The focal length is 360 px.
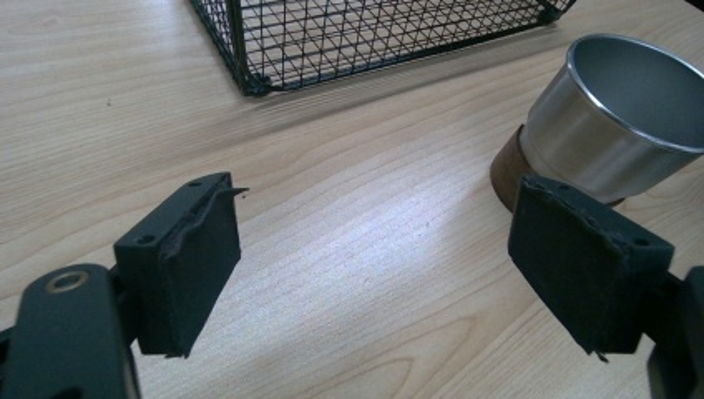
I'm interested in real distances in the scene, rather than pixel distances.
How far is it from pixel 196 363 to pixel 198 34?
223mm

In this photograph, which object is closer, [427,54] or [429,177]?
[429,177]

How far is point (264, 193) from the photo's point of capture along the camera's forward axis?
0.20 metres

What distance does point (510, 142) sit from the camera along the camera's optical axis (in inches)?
8.47

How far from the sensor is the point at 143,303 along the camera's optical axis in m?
0.07

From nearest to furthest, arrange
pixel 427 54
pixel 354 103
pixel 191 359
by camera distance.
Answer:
1. pixel 191 359
2. pixel 354 103
3. pixel 427 54

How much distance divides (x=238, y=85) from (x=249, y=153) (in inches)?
2.26

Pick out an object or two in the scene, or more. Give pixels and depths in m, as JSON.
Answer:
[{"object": "basket", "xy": [374, 32], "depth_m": 0.291}]

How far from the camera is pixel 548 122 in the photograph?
0.18 m

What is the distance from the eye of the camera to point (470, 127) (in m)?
0.25

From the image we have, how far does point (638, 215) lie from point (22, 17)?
1.415 ft

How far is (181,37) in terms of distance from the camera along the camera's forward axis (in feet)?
0.84

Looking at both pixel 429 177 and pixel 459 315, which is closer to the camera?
pixel 459 315

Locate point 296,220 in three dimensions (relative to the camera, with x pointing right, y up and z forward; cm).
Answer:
(-3.0, -1.1, 19.4)

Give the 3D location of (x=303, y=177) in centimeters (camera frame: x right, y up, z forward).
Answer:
(-2.9, 1.3, 21.0)

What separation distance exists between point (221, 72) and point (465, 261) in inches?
7.81

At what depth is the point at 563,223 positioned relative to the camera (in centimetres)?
7.1

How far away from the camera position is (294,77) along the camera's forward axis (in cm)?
25.2
